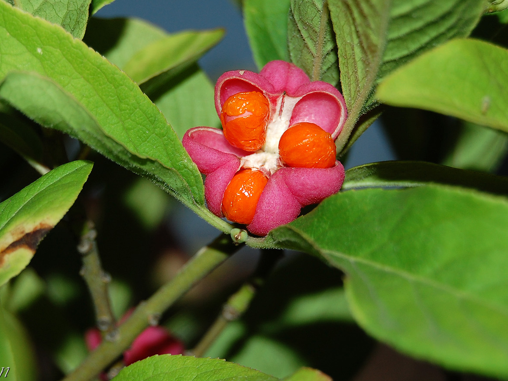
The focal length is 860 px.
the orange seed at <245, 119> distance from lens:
9.6 cm
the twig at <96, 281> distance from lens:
11.4 cm
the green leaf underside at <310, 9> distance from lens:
10.0 cm
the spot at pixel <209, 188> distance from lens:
9.6 cm
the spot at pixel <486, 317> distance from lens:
7.2 cm
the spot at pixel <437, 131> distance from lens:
14.2 cm
